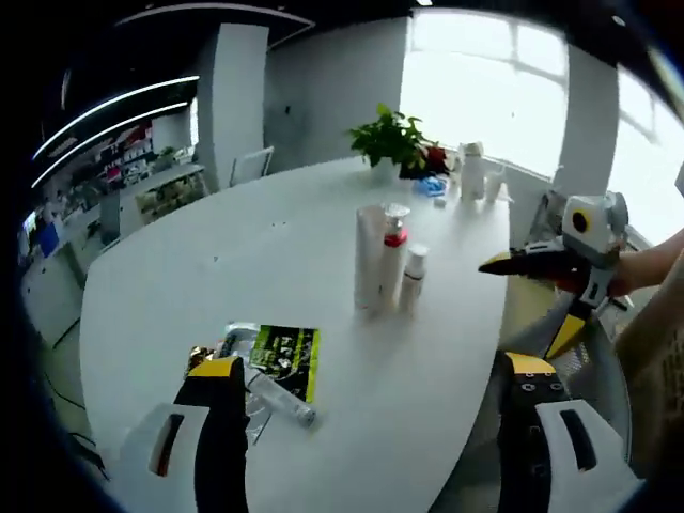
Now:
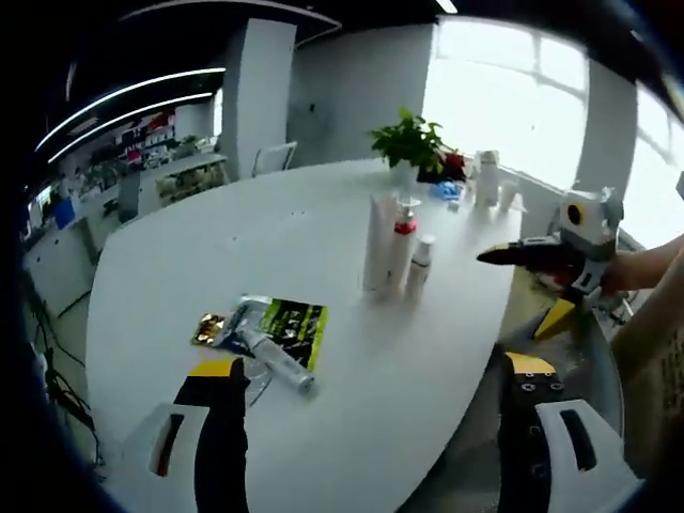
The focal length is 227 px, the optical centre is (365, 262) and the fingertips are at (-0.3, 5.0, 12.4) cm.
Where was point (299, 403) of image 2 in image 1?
[301, 437]
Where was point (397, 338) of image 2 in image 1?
[394, 356]
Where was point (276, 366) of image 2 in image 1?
[274, 402]
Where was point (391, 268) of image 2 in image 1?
[383, 282]
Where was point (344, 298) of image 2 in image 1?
[336, 319]
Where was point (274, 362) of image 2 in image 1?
[270, 398]
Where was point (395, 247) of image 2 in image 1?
[386, 260]
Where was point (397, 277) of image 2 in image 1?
[389, 291]
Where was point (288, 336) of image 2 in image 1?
[281, 366]
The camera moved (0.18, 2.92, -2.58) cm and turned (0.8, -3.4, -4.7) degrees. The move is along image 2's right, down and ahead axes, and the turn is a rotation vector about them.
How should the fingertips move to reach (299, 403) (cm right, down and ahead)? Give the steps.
In image 1: (301, 437)
Lens distortion: too large to triangulate
Estimated depth ~ 22.2 cm
Right of the camera ~ -7.7 cm
Down from the camera ~ 16.6 cm
Offset = (right, down, depth) - fingertips = (-7.7, 16.6, 22.2) - (-0.3, 5.0, 12.4) = (-7.4, 11.6, 9.8) cm
Is that point where the fingertips would close? no
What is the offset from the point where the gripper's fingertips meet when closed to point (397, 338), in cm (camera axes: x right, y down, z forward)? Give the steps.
In image 1: (394, 356)
Lens distortion: too large to triangulate
Estimated depth ~ 32.0 cm
Right of the camera ~ 4.7 cm
Down from the camera ~ 11.2 cm
Offset = (right, down, depth) - fingertips = (4.7, 11.2, 32.0) - (-0.3, 5.0, 12.4) = (5.0, 6.2, 19.6) cm
Is that point where the fingertips would close? no
